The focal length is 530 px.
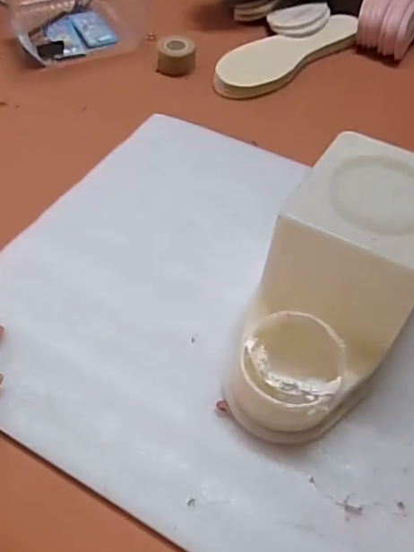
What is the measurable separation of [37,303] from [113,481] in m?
0.16

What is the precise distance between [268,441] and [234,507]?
53 mm

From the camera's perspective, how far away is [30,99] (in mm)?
629

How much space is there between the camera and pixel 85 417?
36.3 centimetres

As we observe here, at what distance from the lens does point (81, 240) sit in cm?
46.8

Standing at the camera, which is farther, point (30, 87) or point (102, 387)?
point (30, 87)

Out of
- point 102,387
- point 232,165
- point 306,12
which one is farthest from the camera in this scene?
point 306,12

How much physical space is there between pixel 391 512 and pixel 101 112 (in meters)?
0.50

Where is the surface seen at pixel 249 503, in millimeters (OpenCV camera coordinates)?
(27, 143, 327)

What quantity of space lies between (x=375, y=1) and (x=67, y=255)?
509 millimetres

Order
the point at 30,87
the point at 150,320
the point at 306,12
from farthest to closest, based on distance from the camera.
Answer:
1. the point at 306,12
2. the point at 30,87
3. the point at 150,320

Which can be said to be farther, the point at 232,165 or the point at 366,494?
the point at 232,165

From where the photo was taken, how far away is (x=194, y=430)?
359mm

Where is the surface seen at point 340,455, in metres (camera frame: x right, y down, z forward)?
(0.090, 0.123, 0.361)

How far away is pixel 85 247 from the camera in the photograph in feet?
1.52

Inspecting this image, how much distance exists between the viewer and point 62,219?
0.48 m

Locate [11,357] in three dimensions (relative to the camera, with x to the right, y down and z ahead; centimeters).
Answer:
(-14.8, 6.1, 38.8)

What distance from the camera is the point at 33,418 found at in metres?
0.36

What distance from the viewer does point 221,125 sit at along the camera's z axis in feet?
2.02

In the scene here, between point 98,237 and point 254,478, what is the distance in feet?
0.81

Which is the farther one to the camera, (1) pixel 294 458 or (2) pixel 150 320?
(2) pixel 150 320

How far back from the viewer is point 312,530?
1.054ft

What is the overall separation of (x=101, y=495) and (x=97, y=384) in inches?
3.30
